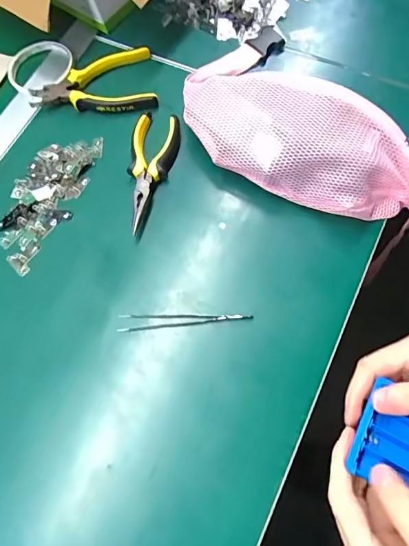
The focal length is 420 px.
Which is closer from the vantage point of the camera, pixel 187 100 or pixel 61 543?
pixel 61 543

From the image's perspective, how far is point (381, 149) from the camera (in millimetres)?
405

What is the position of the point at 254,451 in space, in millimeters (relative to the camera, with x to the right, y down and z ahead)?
(45, 159, 387)

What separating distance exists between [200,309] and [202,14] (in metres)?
0.397

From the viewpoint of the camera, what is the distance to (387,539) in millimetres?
287

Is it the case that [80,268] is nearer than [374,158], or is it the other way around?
[374,158]

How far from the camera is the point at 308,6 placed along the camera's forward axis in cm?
52.2

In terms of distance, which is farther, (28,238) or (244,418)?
(28,238)

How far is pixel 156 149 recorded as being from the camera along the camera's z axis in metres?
0.479

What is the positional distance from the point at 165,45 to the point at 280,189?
0.881ft

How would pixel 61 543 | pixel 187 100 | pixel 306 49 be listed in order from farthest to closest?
pixel 306 49
pixel 187 100
pixel 61 543

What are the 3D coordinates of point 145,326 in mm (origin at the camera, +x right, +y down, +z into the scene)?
(-59, 53, 430)

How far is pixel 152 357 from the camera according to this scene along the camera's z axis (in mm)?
421

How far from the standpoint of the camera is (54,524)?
0.395 meters

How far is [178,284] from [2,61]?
15.49 inches

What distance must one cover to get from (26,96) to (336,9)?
419 millimetres

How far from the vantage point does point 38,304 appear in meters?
0.452

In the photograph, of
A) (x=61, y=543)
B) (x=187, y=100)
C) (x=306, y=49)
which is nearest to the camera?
(x=61, y=543)

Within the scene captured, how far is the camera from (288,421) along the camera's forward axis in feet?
1.293

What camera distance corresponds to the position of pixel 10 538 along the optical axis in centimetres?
40.0

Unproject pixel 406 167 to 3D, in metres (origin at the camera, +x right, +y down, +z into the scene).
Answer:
(0.211, -0.110, 0.415)

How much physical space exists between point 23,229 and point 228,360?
0.880 feet

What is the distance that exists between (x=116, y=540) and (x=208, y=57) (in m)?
0.531
